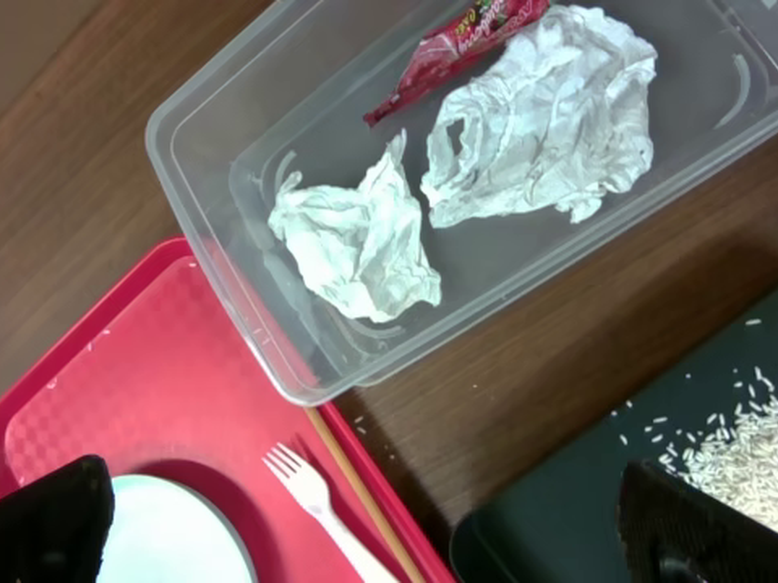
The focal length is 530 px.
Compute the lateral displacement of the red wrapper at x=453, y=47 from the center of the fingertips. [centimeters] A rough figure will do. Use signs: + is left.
-5

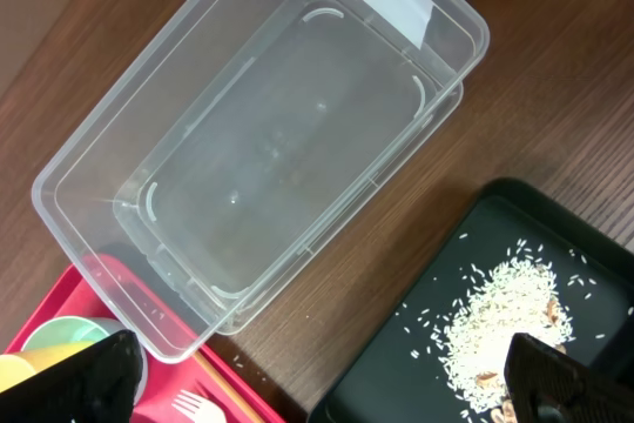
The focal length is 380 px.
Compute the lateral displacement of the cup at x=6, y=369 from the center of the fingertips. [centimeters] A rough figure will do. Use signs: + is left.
+25

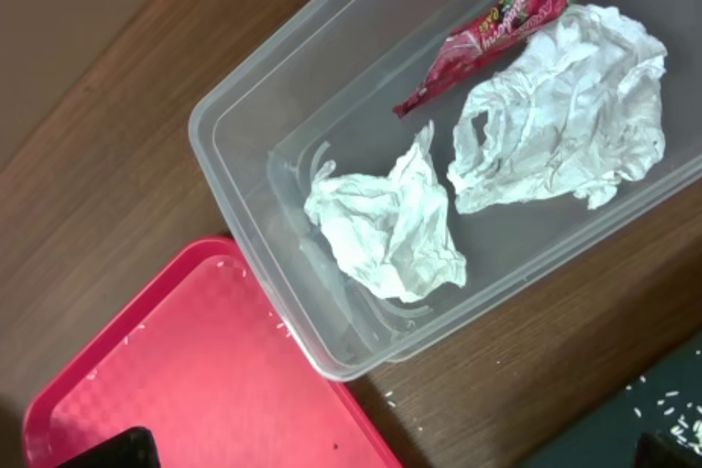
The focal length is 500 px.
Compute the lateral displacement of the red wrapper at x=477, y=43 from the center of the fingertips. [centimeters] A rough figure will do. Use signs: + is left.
-5

